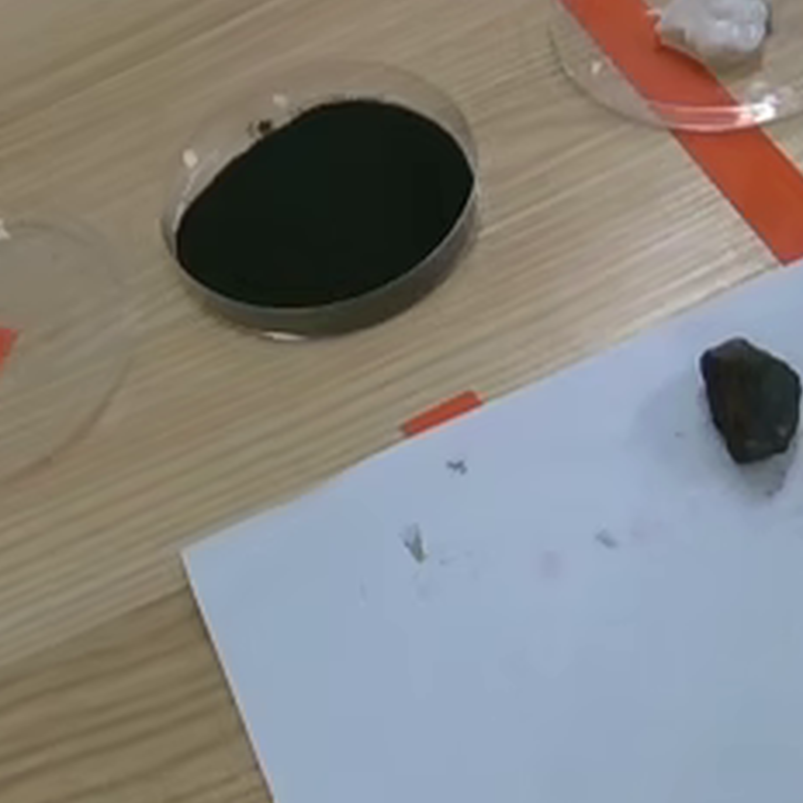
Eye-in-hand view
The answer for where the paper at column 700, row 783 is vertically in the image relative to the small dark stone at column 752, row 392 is down.
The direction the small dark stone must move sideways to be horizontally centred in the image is left.
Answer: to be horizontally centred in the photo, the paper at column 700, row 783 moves left.
